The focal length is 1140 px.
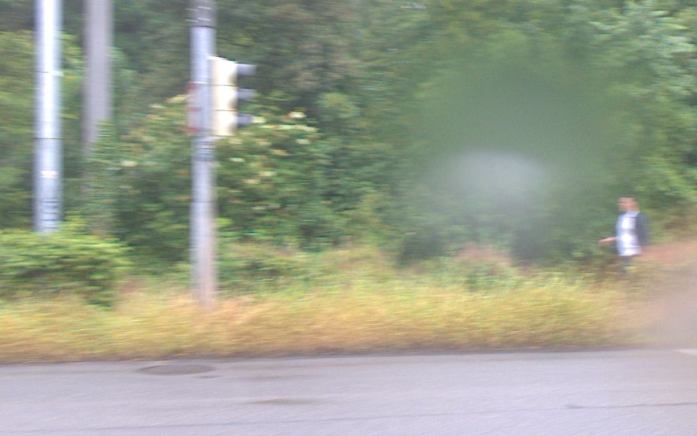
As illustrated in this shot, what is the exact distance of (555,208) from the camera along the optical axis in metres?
20.9

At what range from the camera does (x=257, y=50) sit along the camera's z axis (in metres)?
27.6

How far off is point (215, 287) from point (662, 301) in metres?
6.21

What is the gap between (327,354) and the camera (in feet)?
41.4

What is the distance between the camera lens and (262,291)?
13.4 m

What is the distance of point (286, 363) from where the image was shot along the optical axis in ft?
40.2

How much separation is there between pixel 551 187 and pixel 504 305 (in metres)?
5.93

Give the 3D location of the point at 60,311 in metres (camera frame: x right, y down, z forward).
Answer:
(-3.10, 0.96, 12.39)

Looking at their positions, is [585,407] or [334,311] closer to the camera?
[585,407]

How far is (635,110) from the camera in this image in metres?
21.3

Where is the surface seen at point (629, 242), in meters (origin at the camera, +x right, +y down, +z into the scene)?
(4.51, 0.38, 18.05)

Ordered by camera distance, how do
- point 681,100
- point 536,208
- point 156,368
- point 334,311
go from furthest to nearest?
point 681,100 → point 536,208 → point 334,311 → point 156,368

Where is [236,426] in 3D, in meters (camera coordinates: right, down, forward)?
(-0.79, 1.41, 8.11)

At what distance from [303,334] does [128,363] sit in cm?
193

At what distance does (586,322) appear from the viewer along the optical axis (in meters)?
13.5

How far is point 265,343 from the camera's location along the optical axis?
12537 mm

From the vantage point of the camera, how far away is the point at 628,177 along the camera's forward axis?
21.2m

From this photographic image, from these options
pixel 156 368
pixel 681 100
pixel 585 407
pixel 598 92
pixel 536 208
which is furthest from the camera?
pixel 681 100

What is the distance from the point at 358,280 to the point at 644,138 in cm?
1005

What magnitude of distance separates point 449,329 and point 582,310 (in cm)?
171

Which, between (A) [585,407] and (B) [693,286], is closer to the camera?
(A) [585,407]

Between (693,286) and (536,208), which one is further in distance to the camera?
(536,208)

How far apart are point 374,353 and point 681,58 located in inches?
636
